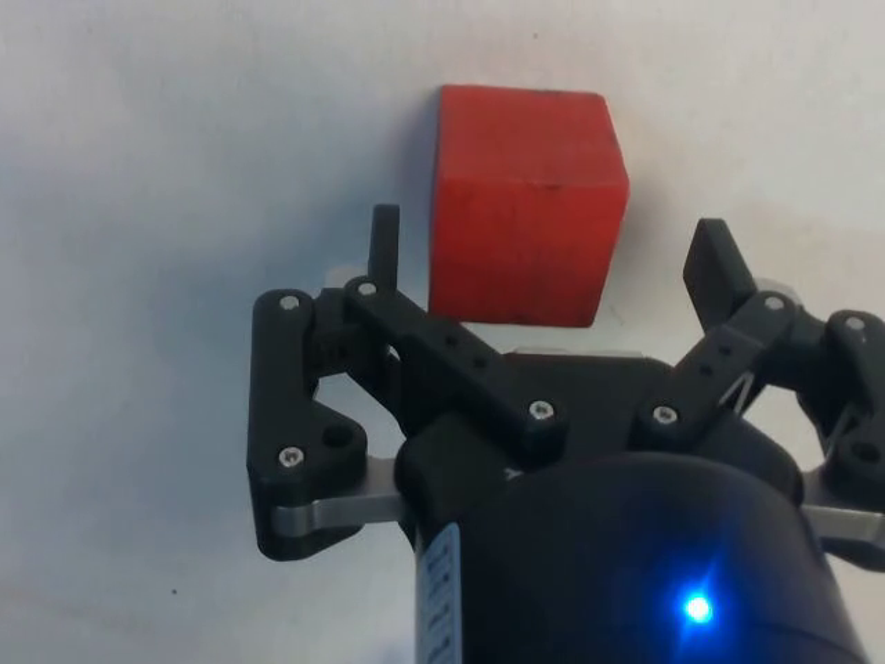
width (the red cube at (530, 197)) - 5 cm
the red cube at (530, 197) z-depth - 22 cm
